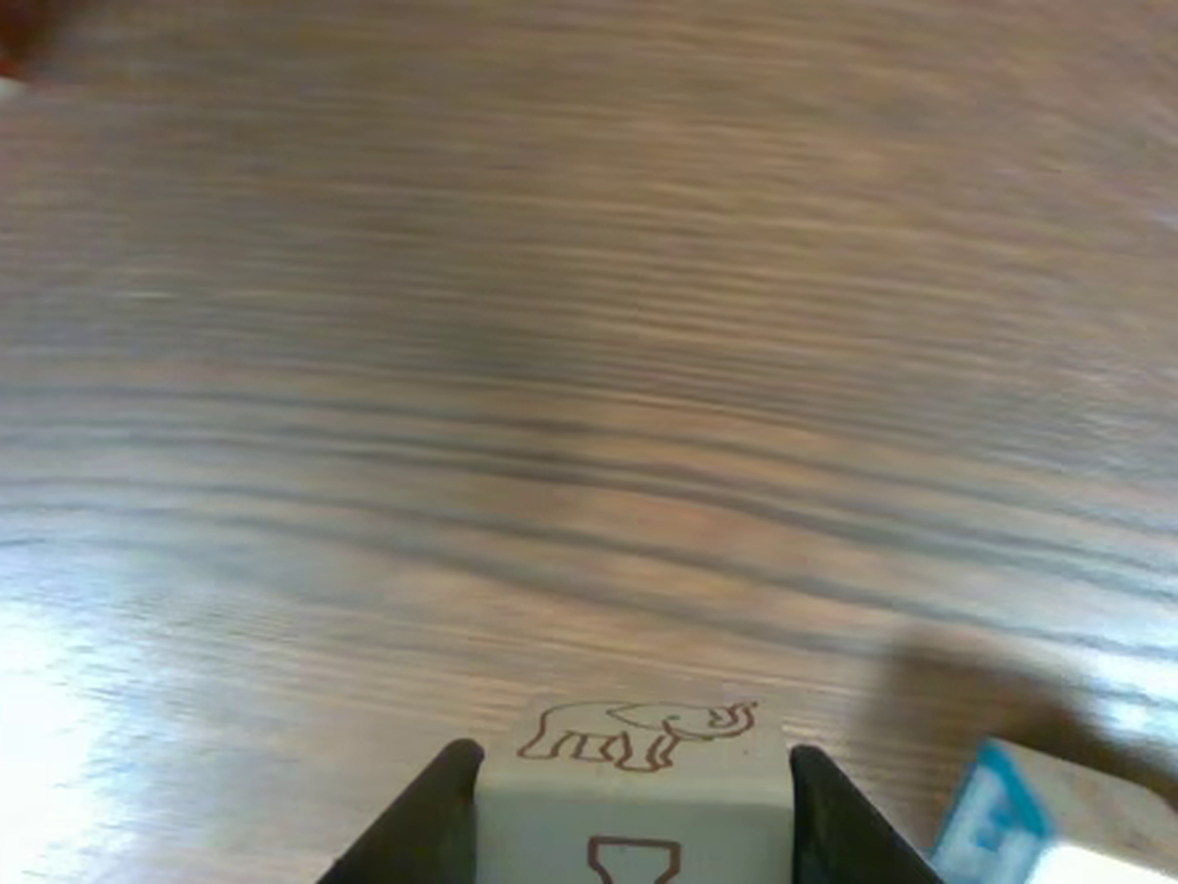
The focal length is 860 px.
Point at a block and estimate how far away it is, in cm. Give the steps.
Position in the image: (634, 784)
Endpoints: (477, 825), (792, 825)
Span in pixels = 792 - 477 = 315 px
Real span ≈ 2.9 cm
Depth = focal length × real span / span in pixels = 860 × 2.9 / 315 = 7.9 cm
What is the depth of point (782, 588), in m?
0.149
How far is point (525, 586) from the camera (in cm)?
15.3
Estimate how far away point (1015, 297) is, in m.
0.137
